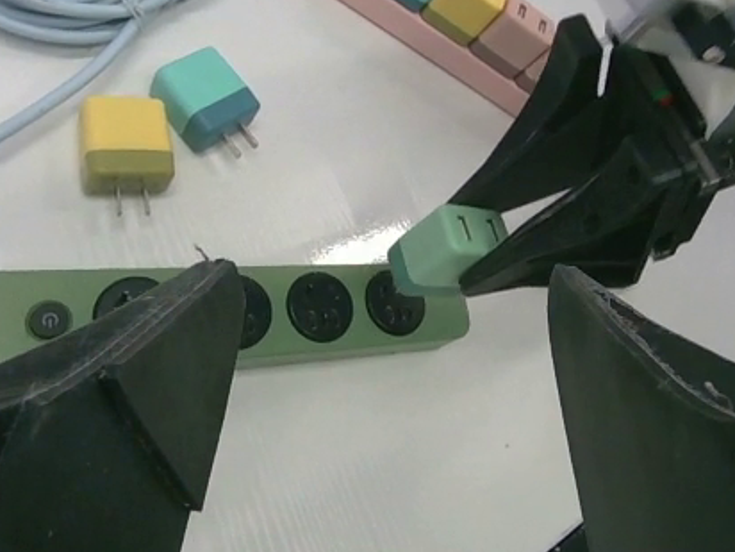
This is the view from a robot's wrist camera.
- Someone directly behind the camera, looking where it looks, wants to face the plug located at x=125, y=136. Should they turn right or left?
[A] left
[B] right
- A
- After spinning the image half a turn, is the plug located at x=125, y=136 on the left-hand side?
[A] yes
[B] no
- B
